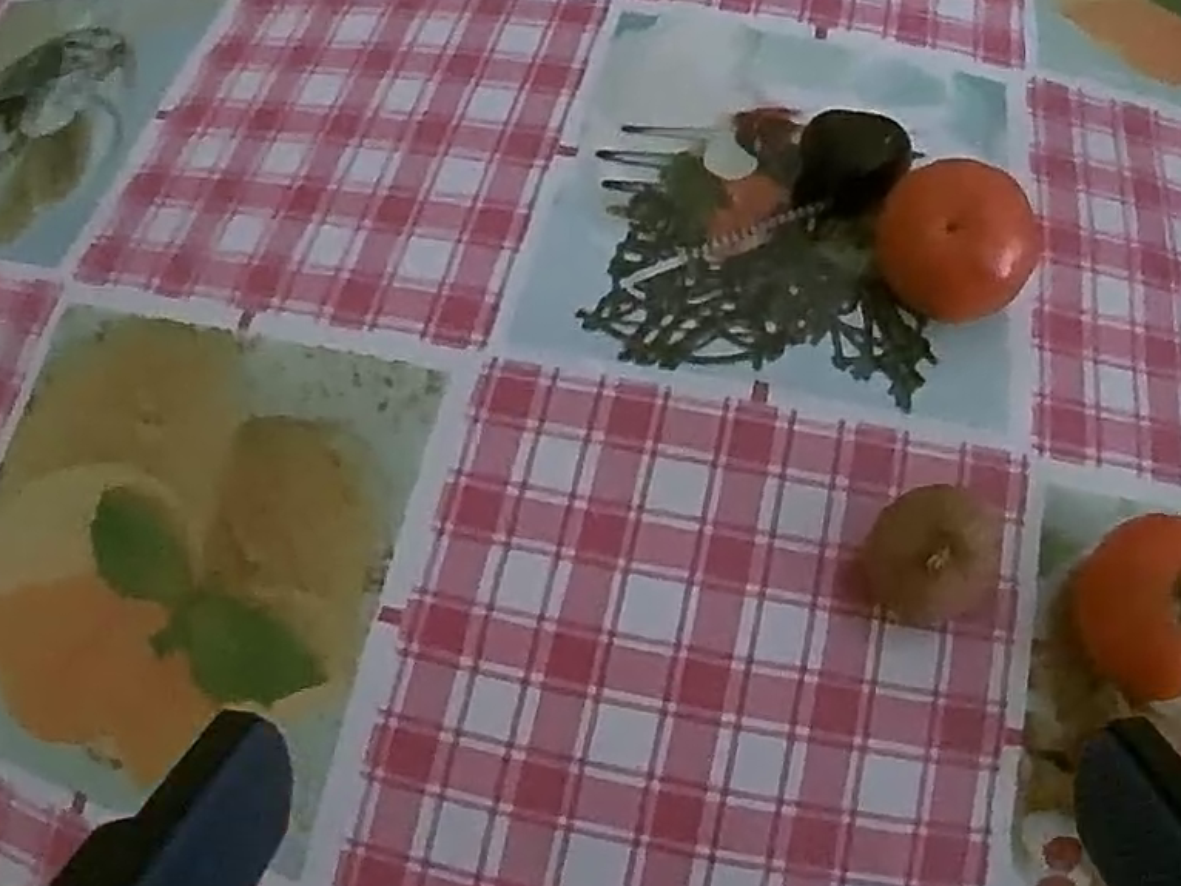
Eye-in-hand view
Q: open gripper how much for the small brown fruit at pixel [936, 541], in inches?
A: 1.0 inches
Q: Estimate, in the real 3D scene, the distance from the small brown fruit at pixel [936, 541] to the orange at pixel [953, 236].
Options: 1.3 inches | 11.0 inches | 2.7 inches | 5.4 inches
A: 2.7 inches
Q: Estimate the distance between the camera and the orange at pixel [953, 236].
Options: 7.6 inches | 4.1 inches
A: 7.6 inches
